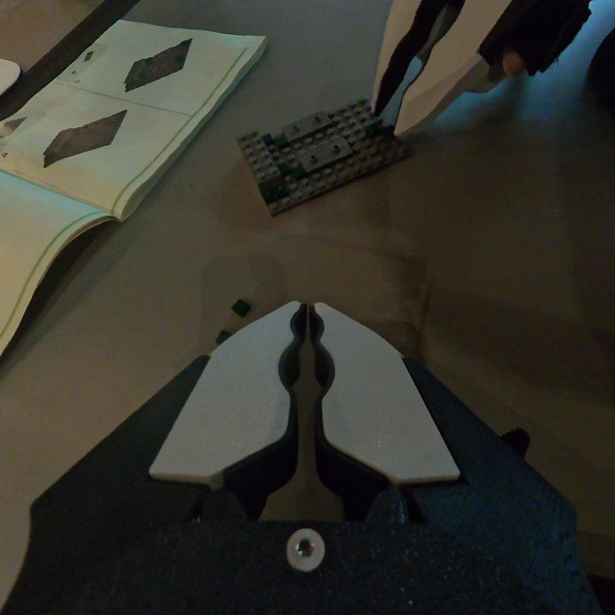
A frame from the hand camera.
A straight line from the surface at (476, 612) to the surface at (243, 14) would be 42.4 centimetres long.
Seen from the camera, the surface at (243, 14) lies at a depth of 31.8 centimetres.
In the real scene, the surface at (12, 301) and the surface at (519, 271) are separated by 28.7 centimetres, point to point.
